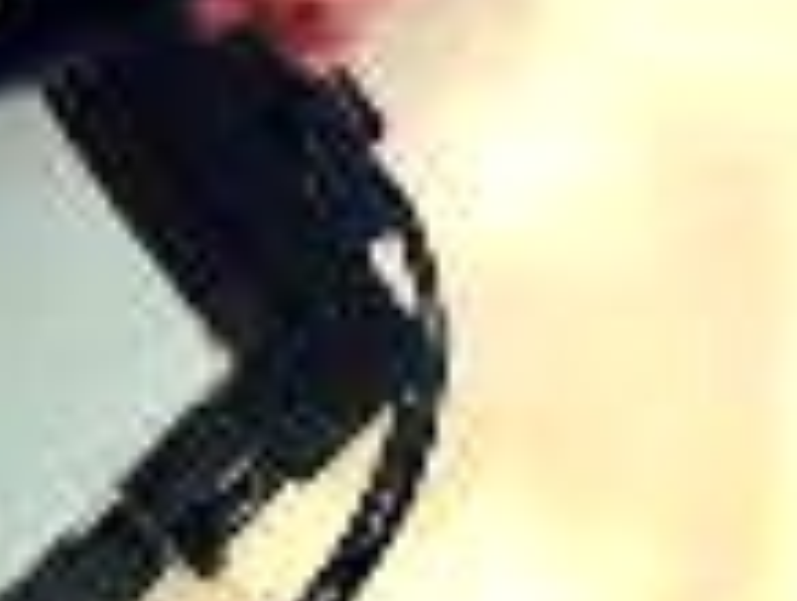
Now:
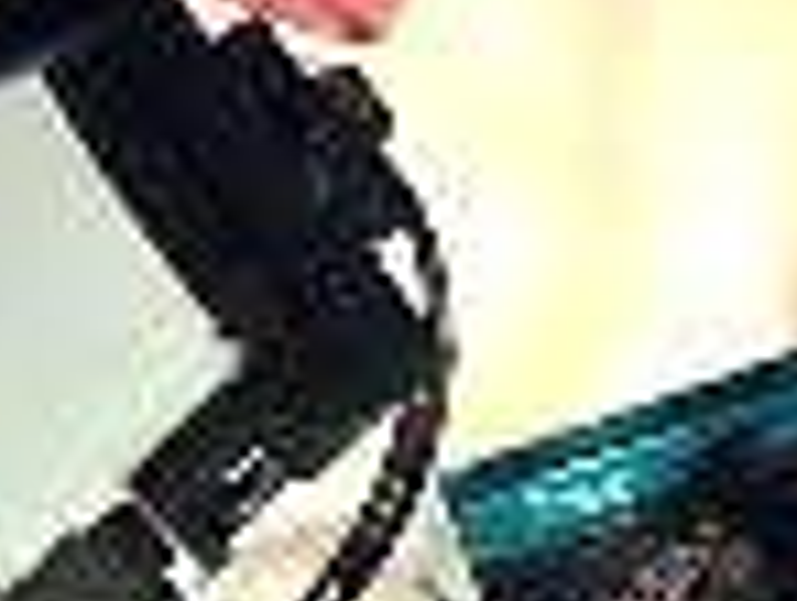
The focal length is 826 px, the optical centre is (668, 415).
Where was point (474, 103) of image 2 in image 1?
[606, 255]
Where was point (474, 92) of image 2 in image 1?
[607, 233]
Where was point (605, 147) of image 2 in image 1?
out of view
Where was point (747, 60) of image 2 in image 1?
out of view
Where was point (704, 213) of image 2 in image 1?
out of view
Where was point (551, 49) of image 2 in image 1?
[751, 155]
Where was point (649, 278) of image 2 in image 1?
out of view
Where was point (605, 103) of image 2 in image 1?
out of view
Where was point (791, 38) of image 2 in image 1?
out of view
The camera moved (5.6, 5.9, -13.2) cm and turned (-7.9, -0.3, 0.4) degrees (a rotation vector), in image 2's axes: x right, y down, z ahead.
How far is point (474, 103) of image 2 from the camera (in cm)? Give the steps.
Same point in image 1: (606, 255)
Lens distortion: too large to triangulate
Estimated depth ≈ 26.7 cm
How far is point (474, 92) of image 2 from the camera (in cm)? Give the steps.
Same point in image 1: (607, 233)
Lens distortion: too large to triangulate
Estimated depth ≈ 26.5 cm
